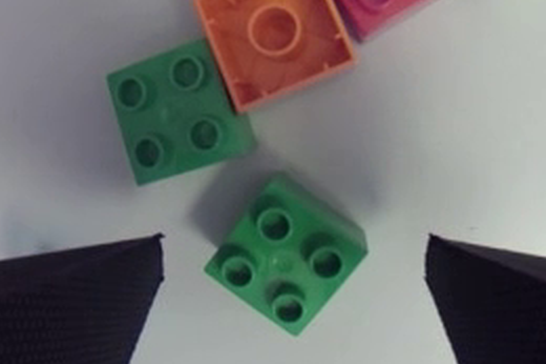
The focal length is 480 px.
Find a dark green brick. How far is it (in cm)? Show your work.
Pixel: (284, 259)
Endpoints: (240, 219), (336, 290)
Span in pixels = √((336 − 240)² + (290 − 219)²) = 119 px
Actual span ≈ 3.1 cm
Depth = focal length × actual span ÷ span in pixels = 480 × 3.1 ÷ 119 = 12.5 cm
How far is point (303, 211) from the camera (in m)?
0.118
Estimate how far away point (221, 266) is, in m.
0.118
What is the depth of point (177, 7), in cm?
13.8
